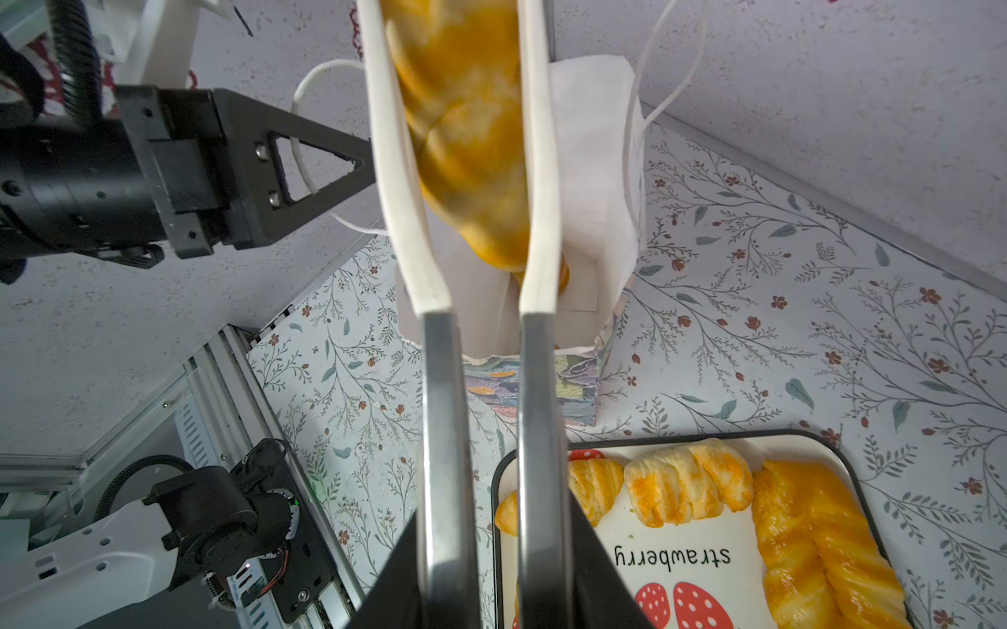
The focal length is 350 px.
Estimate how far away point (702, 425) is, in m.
0.39
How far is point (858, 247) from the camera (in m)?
0.42
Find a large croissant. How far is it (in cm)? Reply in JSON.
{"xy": [683, 481], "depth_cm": 32.9}
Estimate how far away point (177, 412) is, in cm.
54.2
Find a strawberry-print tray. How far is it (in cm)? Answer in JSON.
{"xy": [690, 568], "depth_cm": 34.2}
